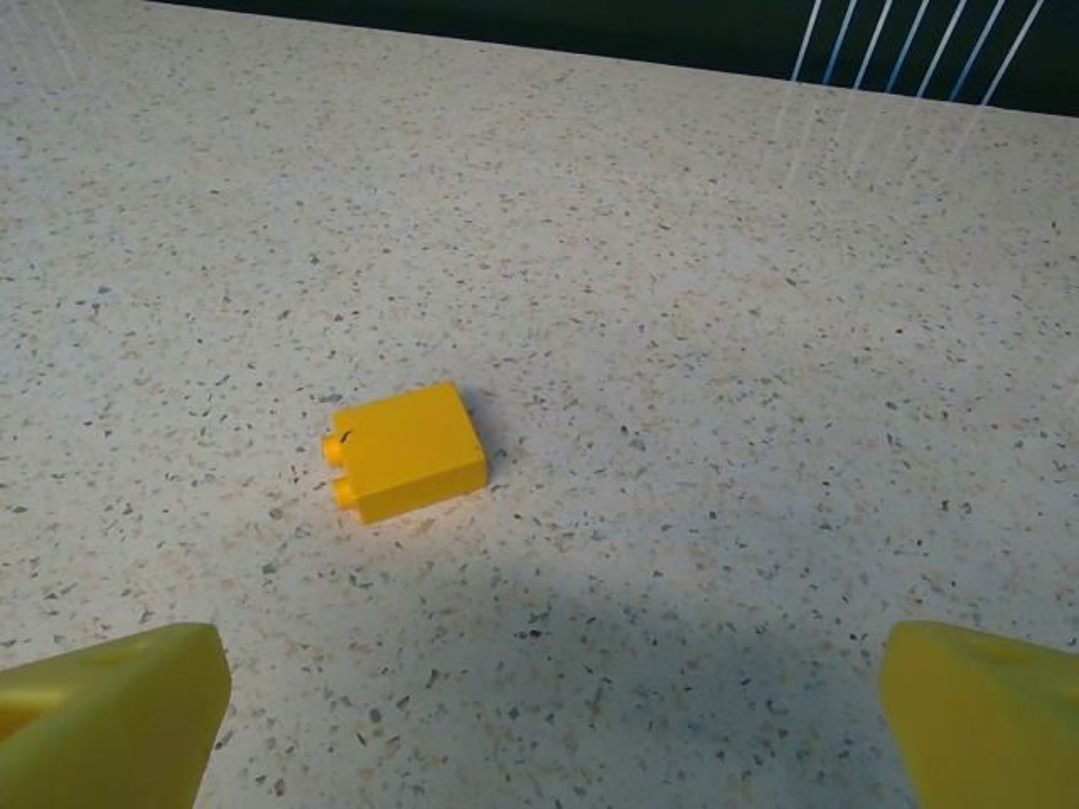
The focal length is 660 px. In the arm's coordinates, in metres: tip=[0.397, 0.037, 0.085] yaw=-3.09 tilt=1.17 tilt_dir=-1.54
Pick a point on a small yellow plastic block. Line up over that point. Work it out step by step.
Small yellow plastic block: pixel (410, 454)
Spot straight below the gripper: (534, 778)
Error right in the image ≈ -0.036 m
Error up in the image ≈ 0.078 m
Image right, in the arm's axes = (cos(yaw), sin(yaw)) = (cos(-3.09), sin(-3.09)) = (-0.999, -0.052)
Image up, in the arm's axes = (-sin(yaw), cos(yaw)) = (0.052, -0.999)
Move = error right × image right + error up × image up = -0.036 × (-0.999, -0.052) + 0.078 × (0.052, -0.999) = (0.040, -0.076) m
New position = tip + move = (0.397, 0.037) + (0.040, -0.076) = (0.437, -0.039) m
Length of the move = √(0.040² + (-0.076)²) = 0.086 m
Already lined up (within 0.02 m)? 0.086 ≥ 0.02, so no
